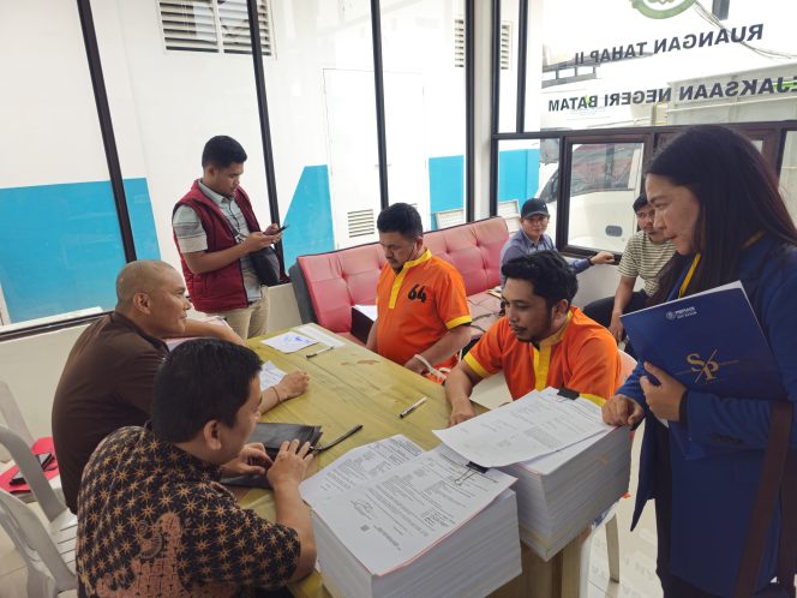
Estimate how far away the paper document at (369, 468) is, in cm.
115.3
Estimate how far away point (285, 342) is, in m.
2.08
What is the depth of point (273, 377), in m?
1.75
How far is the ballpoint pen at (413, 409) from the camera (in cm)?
144.9
